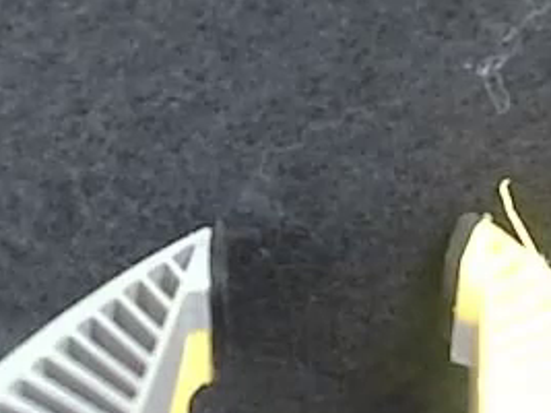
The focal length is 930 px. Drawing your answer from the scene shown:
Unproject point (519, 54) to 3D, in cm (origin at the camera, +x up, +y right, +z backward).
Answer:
(2.0, 3.3, -12.4)

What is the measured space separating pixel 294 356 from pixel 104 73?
0.052 m

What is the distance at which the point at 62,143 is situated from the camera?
0.436 feet

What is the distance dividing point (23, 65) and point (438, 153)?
0.059 meters

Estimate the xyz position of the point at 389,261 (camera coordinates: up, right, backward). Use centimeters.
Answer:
(-0.8, 1.7, -13.8)

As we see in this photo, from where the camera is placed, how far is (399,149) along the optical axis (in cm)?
13.1

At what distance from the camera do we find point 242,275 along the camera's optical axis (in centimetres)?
14.1

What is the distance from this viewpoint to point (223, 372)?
148 millimetres

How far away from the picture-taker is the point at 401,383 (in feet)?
0.481

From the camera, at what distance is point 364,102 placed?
0.422 ft

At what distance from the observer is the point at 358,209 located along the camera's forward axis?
5.32 inches

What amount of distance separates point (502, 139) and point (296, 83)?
0.030 metres

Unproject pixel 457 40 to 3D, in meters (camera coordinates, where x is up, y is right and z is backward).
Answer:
(0.022, 0.025, -0.124)

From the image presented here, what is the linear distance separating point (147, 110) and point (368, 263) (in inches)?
1.55

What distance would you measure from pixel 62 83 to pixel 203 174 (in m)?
0.023

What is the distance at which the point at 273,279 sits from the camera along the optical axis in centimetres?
14.1

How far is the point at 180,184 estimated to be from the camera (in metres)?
0.135
